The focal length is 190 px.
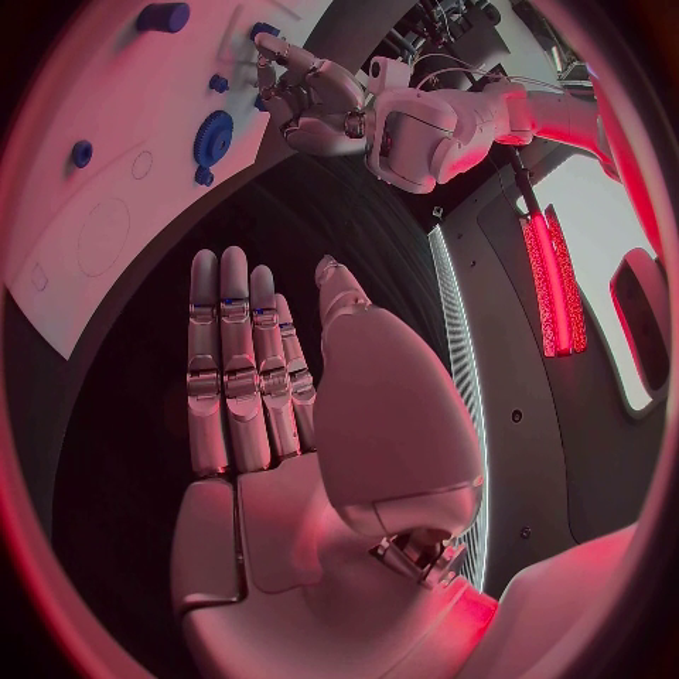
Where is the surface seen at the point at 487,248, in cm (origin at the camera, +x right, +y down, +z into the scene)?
(169.6, -81.2, 162.5)

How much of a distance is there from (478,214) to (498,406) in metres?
1.95

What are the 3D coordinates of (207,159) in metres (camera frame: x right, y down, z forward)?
(-0.159, -0.181, 0.167)

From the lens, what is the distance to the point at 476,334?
1504 mm

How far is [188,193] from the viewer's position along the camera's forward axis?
190 millimetres

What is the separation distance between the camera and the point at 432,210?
8.193 feet

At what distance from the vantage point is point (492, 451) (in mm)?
1022

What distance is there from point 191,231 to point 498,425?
181.1 cm

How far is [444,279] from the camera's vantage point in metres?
2.12

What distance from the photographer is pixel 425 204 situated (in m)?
2.47

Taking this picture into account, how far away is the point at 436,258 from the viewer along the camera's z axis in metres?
2.40

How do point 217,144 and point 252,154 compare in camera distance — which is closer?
point 217,144

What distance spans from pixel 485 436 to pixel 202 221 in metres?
1.79

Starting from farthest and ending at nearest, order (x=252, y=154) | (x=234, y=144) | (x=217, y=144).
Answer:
(x=252, y=154)
(x=234, y=144)
(x=217, y=144)

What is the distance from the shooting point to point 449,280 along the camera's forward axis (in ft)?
6.71

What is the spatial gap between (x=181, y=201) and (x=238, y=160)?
0.13 m

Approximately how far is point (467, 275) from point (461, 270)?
0.12 meters

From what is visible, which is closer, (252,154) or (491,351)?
(252,154)

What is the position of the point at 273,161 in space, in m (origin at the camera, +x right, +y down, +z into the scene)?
(-0.177, -0.418, 0.453)

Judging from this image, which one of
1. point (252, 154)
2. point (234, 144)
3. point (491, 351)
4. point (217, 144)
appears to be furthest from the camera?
point (491, 351)

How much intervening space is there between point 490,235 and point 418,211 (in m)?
1.26

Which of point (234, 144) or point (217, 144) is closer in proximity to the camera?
point (217, 144)

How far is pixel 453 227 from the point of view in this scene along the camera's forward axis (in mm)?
2262
